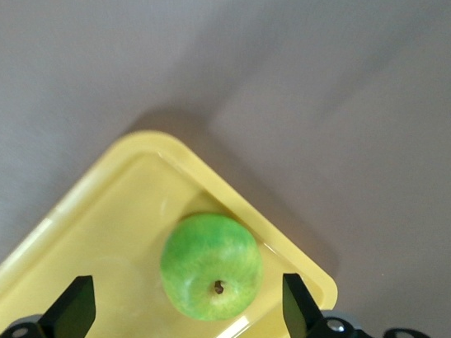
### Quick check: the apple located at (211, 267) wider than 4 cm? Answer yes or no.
Yes.

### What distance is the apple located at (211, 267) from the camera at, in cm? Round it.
Roughly 23 cm.

